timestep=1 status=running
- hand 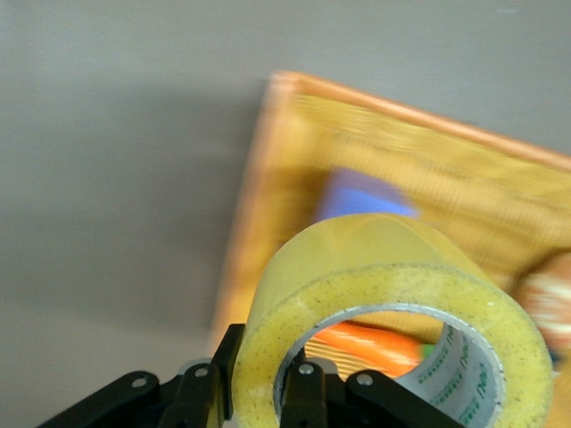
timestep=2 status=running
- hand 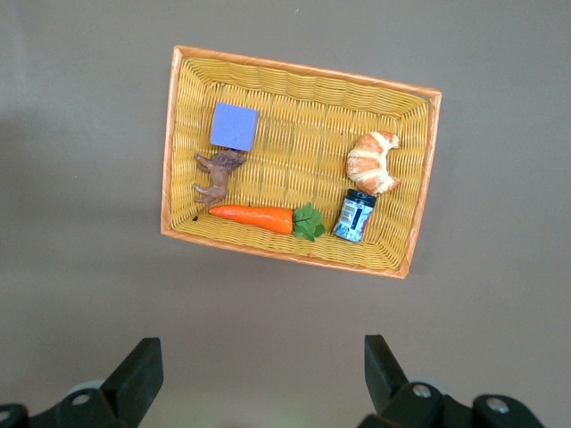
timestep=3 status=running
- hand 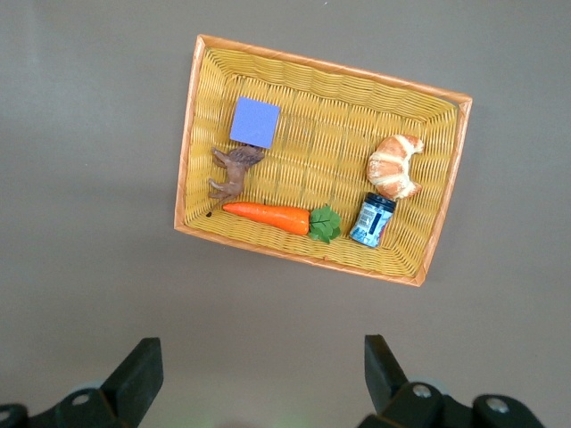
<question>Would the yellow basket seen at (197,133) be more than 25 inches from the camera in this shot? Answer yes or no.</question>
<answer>No.</answer>
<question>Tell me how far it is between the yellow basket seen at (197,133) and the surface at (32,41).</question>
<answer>12.3 inches.</answer>
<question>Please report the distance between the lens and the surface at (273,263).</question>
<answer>23.1 inches.</answer>
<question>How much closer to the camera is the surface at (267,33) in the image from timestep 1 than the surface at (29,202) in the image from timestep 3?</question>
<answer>11.1 inches.</answer>
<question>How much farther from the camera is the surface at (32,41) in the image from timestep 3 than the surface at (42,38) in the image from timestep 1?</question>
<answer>8.6 inches.</answer>
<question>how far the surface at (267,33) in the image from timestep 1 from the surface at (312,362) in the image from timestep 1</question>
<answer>11.1 inches.</answer>
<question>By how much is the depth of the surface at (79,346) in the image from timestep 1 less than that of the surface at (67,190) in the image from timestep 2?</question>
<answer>6.8 inches.</answer>
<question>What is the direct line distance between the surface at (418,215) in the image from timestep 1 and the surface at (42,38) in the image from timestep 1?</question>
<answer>15.6 inches.</answer>
